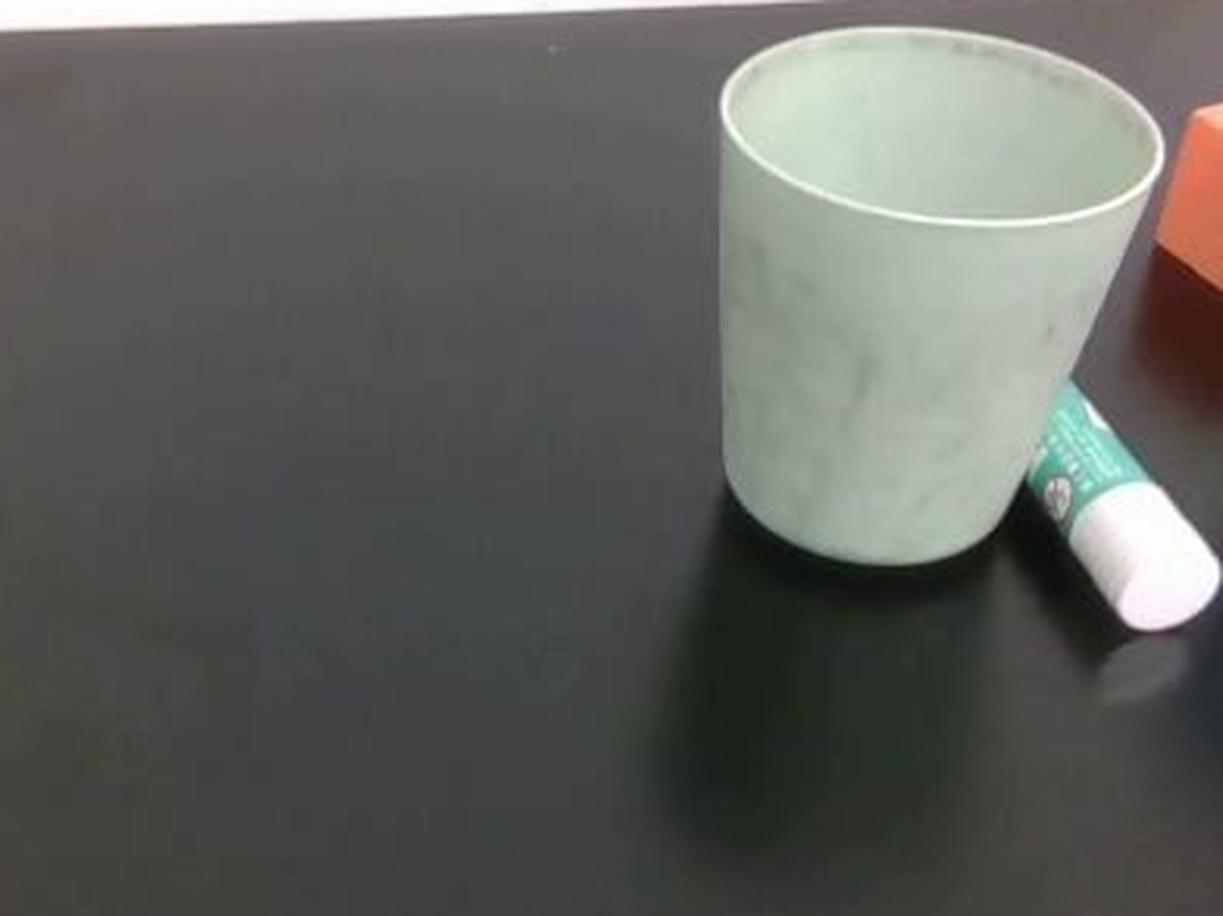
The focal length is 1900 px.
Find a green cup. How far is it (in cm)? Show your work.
Position in the image: (933, 189)
Opposite edges: (941, 32), (941, 558)
Size in pixels = 558 - 32 = 526 px
Physical size ≈ 10.3 cm
Distance = focal length * physical size / size in pixels = 1900 * 10.3 / 526 = 37.2 cm
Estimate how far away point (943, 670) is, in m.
0.360
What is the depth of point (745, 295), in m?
0.357
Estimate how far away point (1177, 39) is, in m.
0.604
